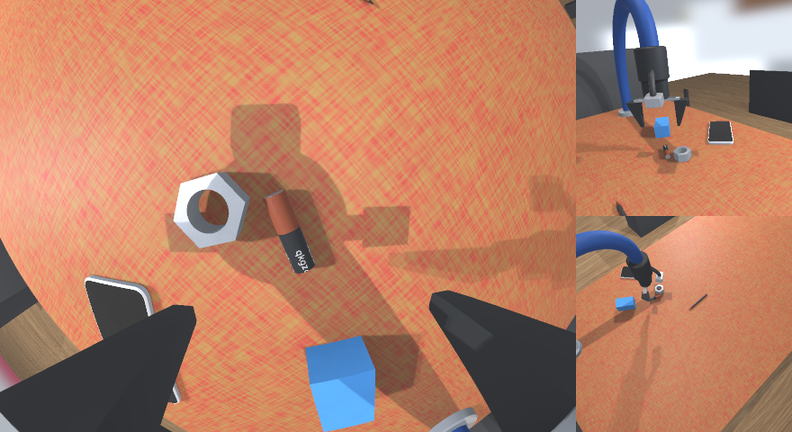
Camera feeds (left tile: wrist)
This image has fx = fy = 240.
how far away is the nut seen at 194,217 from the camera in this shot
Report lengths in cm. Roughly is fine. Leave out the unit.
14
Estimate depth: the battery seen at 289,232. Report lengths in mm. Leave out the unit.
138
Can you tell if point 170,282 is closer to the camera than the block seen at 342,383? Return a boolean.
False
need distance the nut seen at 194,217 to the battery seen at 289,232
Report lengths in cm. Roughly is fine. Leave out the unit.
6
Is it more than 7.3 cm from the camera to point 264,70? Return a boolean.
True
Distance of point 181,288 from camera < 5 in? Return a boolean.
False
